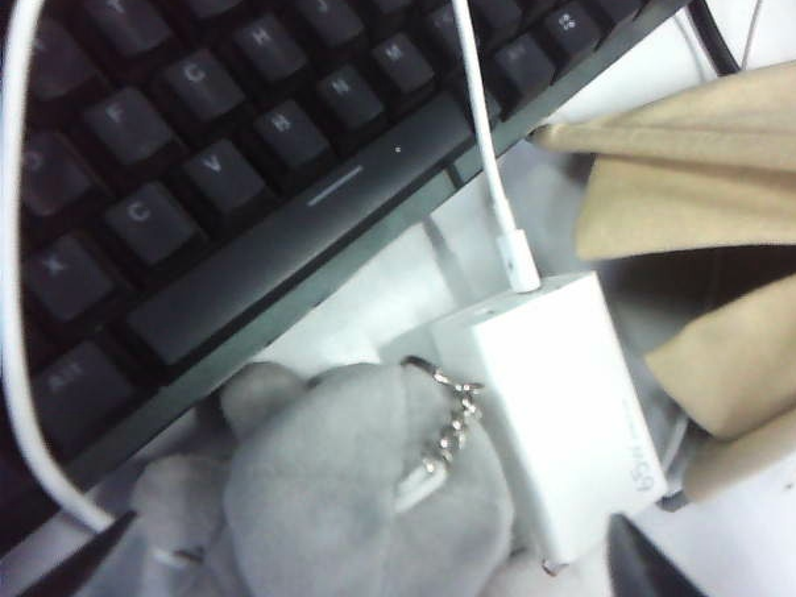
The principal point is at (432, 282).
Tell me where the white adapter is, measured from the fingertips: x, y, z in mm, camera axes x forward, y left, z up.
(62, -43, 2)

